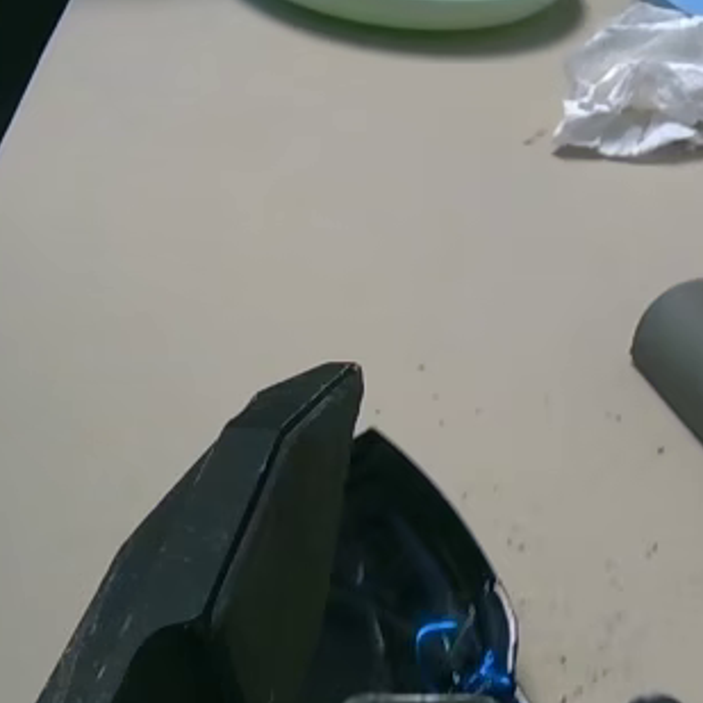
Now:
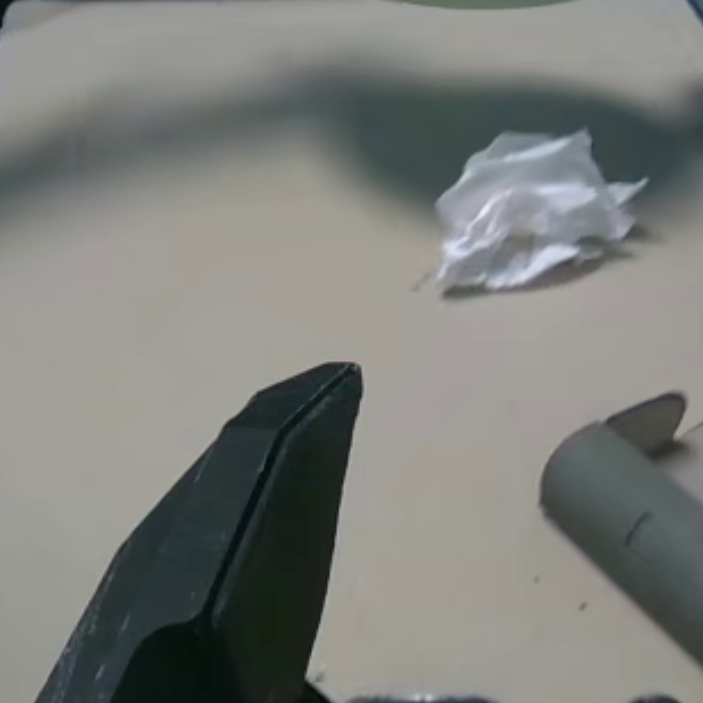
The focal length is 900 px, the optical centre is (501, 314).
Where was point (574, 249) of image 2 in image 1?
[691, 130]
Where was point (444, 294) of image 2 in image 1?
[557, 152]
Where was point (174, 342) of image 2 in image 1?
[289, 148]
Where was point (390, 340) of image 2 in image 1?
[501, 191]
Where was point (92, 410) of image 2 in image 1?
[207, 193]
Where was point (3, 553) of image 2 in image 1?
[115, 301]
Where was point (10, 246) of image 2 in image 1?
[140, 37]
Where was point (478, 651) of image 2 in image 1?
[556, 468]
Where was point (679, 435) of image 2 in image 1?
out of view
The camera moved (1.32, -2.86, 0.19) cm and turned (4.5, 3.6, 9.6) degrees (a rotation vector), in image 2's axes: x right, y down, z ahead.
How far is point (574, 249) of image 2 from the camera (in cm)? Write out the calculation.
In image 1: (691, 130)
Lens distortion: small
With the camera's turn undone = (691, 130) rotated by (-4.5, -3.6, -9.6) degrees = (604, 180)
Parallax in y = 180 - 249 = -69 px
Pixels from centre = 180 - 314 = -134 px
Depth = (focal length * move down - pixels from centre * move ahead) / parallax = (900 * (-2.86) - (-134) * 0.19) / (-69) = (-2574 - (-25.46)) / (-69) = -2548.54 / (-69) = 36.9 cm
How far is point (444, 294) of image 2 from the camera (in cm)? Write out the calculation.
In image 1: (557, 152)
Lens distortion: small
With the camera's turn undone = (557, 152) rotated by (-4.5, -3.6, -9.6) degrees = (479, 222)
Parallax in y = 222 - 294 = -72 px
Pixels from centre = 222 - 314 = -92 px
Depth = (focal length * move down - pixels from centre * move ahead) / parallax = (900 * (-2.86) - (-92) * 0.19) / (-72) = (-2574 - (-17.48)) / (-72) = -2556.52 / (-72) = 35.5 cm
